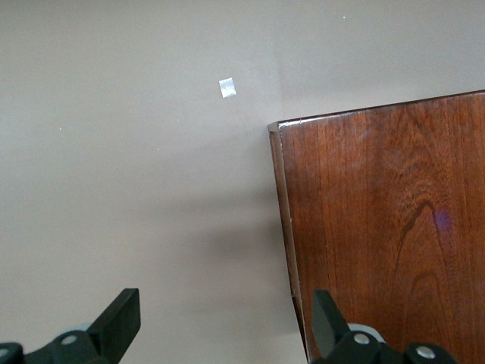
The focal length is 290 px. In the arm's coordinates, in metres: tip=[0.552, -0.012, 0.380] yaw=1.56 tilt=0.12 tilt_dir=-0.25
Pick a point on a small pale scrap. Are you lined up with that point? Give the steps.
Small pale scrap: at (228, 89)
Spot straight below the gripper: (244, 176)
Gap right in the image ≈ -0.026 m
Gap up in the image ≈ 0.156 m
Image right, in the arm's axes = (cos(yaw), sin(yaw)) = (cos(1.56), sin(1.56)) = (0.011, 1.000)
Image up, in the arm's axes = (-sin(yaw), cos(yaw)) = (-1.000, 0.011)
Move = gap right * image right + gap up * image up = -0.026 * (0.011, 1.000) + 0.156 * (-1.000, 0.011) = (-0.156, -0.024) m
Target = tip + move = (0.552, -0.012) + (-0.156, -0.024) = (0.396, -0.036) m
Length of the move = sqrt((-0.156)^2 + (-0.024)^2) = 0.158 m
Lined up (within 0.02 m)? 0.158 >= 0.02, so no
